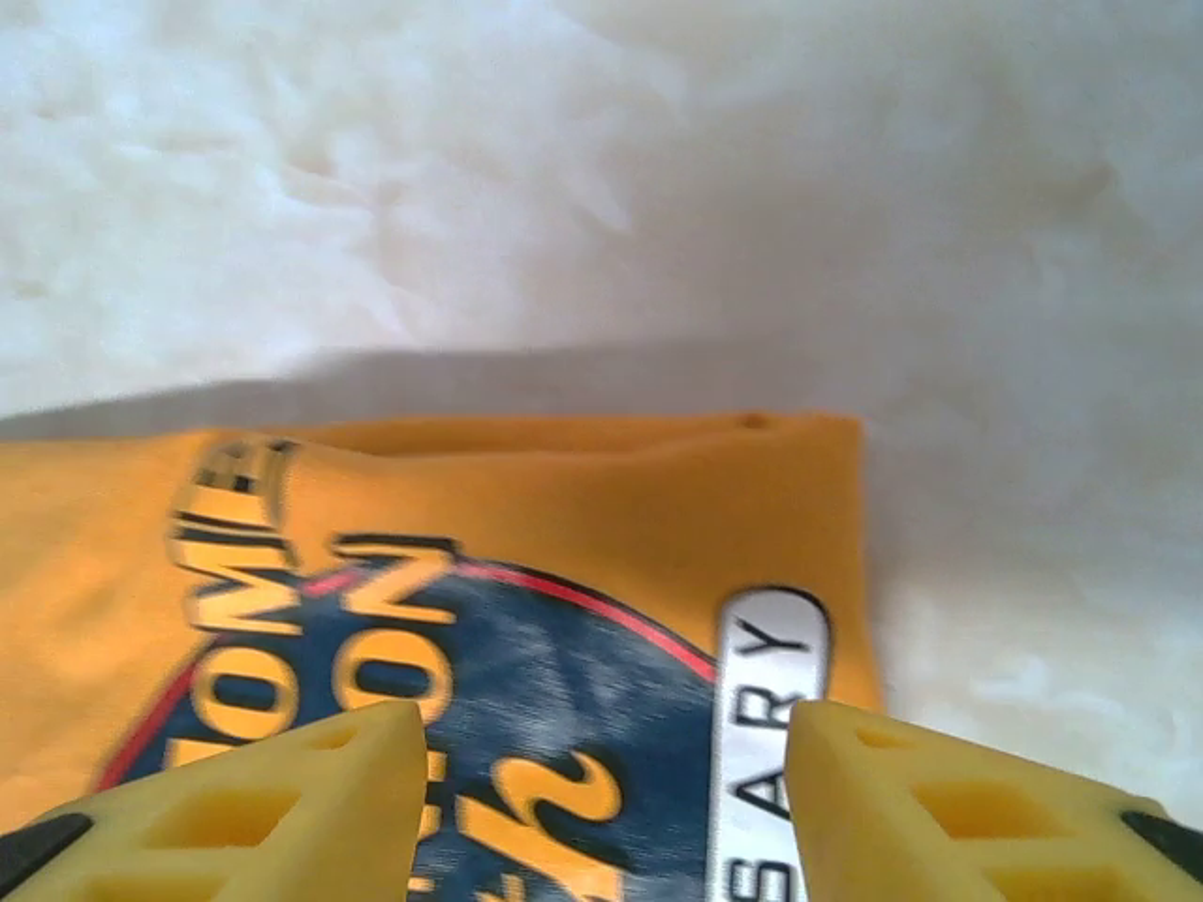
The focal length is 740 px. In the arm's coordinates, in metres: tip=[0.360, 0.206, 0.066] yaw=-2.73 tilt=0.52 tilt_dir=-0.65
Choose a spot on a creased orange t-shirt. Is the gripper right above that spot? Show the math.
Creased orange t-shirt: pixel (604, 602)
Spot straight below the gripper: (662, 660)
Gap right in the picture ≈ -0.010 m
Gap up in the picture ≈ 0.010 m
Picture right, in the arm's axes = (cos(yaw), sin(yaw)) = (cos(-2.73), sin(-2.73)) = (-0.916, -0.400)
Picture up, in the arm's axes = (-sin(yaw), cos(yaw)) = (0.400, -0.916)
Move = gap right * picture right + gap up * picture up = -0.010 * (-0.916, -0.400) + 0.010 * (0.400, -0.916) = (0.013, -0.005) m
Target = tip + move = (0.360, 0.206) + (0.013, -0.005) = (0.373, 0.201) m
Distance to move = sqrt(0.013^2 + (-0.005)^2) = 0.014 m
Lined up (within 0.02 m)? 0.014 < 0.02, so yes
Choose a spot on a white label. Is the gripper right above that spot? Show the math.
White label: pixel (775, 639)
Spot straight below the gripper: (662, 660)
Gap right in the picture ≈ 0.019 m
Gap up in the picture ≈ 0.004 m
Picture right, in the arm's axes = (cos(yaw), sin(yaw)) = (cos(-2.73), sin(-2.73)) = (-0.916, -0.400)
Picture up, in the arm's axes = (-sin(yaw), cos(yaw)) = (0.400, -0.916)
Move = gap right * picture right + gap up * picture up = 0.019 * (-0.916, -0.400) + 0.004 * (0.400, -0.916) = (-0.016, -0.011) m
Target = tip + move = (0.360, 0.206) + (-0.016, -0.011) = (0.344, 0.195) m
Distance to move = sqrt((-0.016)^2 + (-0.011)^2) = 0.019 m
Lined up (within 0.02 m)? 0.019 < 0.02, so yes
